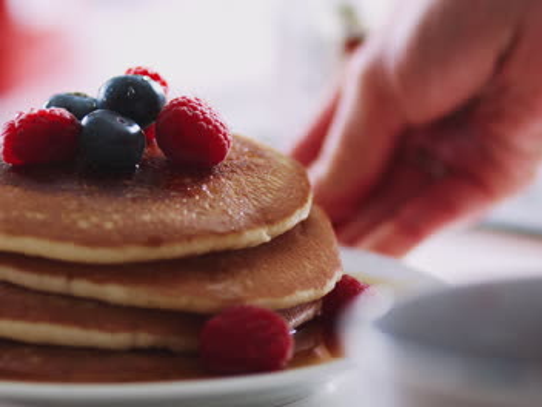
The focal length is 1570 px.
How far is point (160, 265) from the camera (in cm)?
39.8
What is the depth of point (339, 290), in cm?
43.4
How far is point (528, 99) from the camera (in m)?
0.59
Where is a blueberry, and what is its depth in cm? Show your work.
Pixel: (133, 97)
Edge pixels: (100, 91), (163, 105)
Apparent size = √((163 - 100)² + (105 - 91)²) = 65 px
Physical size ≈ 1.8 cm
Depth = focal length × physical size / apparent size = 1570 × 1.8 / 65 = 43.5 cm
